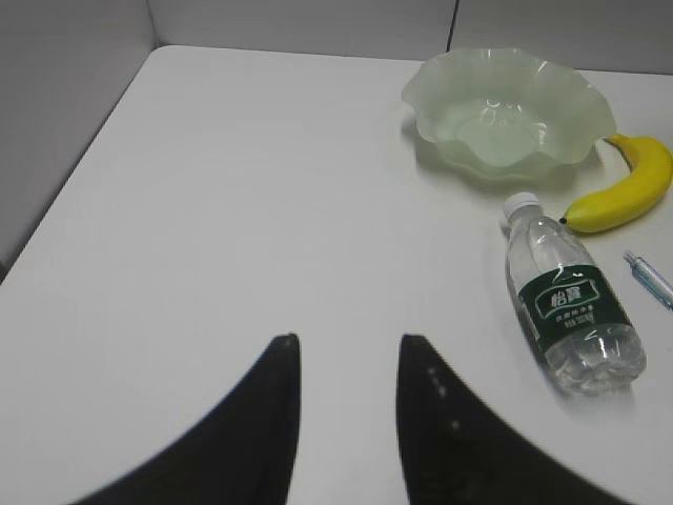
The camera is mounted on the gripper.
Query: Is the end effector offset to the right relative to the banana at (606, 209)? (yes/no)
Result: No
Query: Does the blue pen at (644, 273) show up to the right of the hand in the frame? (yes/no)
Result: Yes
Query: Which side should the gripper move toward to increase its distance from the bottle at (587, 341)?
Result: Left
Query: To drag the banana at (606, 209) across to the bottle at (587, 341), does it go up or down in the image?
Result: Down
